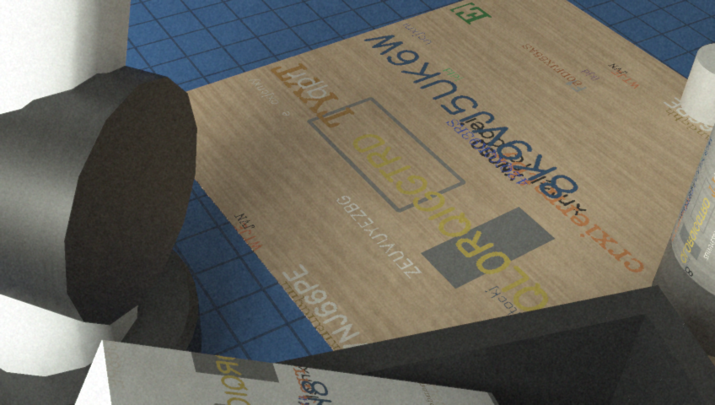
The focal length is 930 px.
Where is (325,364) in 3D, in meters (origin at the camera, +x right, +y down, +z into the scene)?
(-0.013, 0.064, 0.368)

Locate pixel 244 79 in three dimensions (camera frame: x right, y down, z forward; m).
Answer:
(-0.077, -0.084, 0.635)

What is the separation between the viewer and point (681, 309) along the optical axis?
0.476m

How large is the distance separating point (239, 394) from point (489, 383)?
0.128 m

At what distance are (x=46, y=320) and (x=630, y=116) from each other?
1.342 ft

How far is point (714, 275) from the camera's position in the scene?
0.449m

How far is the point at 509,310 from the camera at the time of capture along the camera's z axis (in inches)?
19.45

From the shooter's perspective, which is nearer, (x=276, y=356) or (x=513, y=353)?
(x=513, y=353)

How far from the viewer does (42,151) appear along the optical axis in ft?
1.051

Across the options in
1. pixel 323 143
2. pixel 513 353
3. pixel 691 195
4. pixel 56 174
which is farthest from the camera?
pixel 323 143

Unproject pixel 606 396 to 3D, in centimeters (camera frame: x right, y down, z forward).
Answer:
(11.7, 9.1, 43.6)

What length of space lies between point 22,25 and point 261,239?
0.230 meters

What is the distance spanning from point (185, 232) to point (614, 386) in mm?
246

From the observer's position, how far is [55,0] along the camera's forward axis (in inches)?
12.54

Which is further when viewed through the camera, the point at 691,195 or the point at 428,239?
the point at 428,239

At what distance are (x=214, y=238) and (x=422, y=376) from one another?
0.186m

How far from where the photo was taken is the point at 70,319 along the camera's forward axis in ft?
1.276

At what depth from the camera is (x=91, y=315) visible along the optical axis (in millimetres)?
352

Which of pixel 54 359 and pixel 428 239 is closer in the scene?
pixel 54 359

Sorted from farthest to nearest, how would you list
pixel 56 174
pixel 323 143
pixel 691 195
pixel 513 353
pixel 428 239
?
1. pixel 323 143
2. pixel 428 239
3. pixel 691 195
4. pixel 513 353
5. pixel 56 174

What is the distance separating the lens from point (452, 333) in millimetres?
384

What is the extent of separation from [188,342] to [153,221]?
0.074 meters

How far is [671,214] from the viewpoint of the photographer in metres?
0.556
